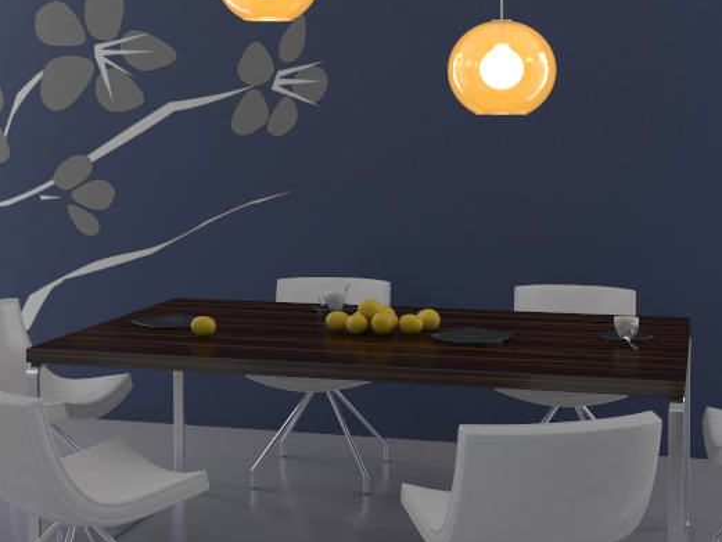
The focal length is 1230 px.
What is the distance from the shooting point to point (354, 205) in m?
5.80

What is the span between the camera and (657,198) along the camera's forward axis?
5415mm

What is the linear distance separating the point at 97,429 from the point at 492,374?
3.08 m

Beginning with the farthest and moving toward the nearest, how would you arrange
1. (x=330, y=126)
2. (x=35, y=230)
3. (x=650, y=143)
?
(x=35, y=230) > (x=330, y=126) > (x=650, y=143)

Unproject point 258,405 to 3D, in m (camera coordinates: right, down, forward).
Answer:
(-0.50, 0.65, 6.06)

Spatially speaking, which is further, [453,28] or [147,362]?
[453,28]

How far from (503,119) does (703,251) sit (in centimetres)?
106

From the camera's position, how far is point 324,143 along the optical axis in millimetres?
5806

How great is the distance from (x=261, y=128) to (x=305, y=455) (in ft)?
5.09

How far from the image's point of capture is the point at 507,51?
12.6 feet

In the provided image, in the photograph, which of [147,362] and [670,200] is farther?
[670,200]

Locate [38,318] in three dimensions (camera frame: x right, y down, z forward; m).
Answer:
(-1.64, 0.23, 6.34)

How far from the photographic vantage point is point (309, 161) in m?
5.84

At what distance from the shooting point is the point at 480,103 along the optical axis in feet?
12.9

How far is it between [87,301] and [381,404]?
159 cm

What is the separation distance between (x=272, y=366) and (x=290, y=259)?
7.20ft

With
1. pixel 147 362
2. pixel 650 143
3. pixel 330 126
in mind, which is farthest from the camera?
pixel 330 126

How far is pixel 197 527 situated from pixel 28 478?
1.50 meters

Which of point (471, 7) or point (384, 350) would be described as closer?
point (384, 350)

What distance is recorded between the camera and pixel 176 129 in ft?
19.7

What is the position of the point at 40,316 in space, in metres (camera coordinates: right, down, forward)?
(-1.62, 0.23, 6.33)

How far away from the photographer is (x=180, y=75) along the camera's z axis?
5.97 m

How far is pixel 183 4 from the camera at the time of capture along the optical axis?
5920 mm
